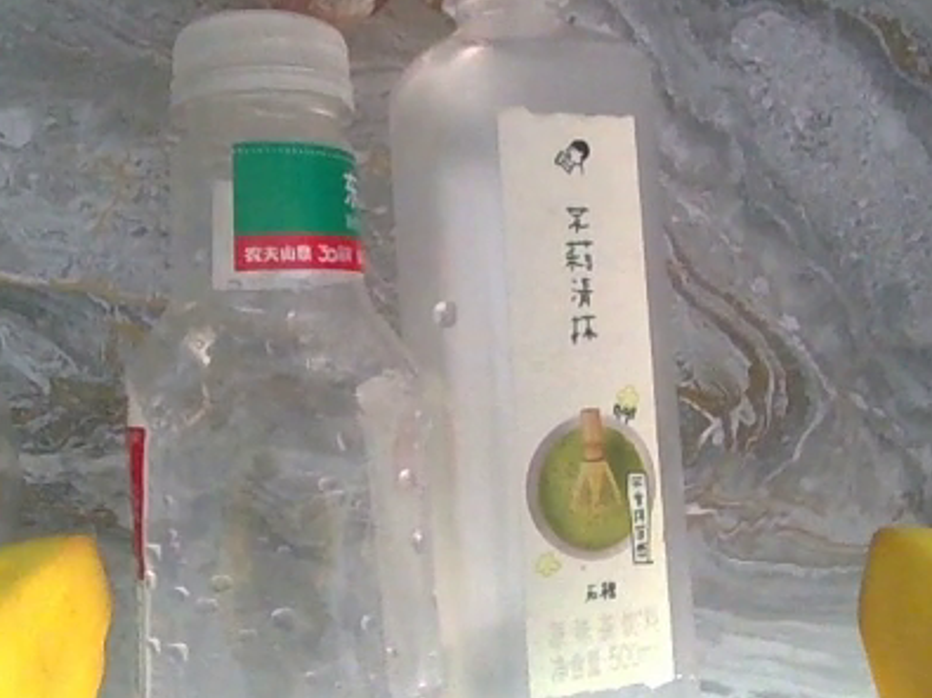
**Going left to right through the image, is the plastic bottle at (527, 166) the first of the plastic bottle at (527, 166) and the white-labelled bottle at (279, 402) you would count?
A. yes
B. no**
B.

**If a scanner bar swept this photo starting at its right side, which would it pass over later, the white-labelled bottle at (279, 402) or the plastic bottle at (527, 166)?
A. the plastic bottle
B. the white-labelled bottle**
B.

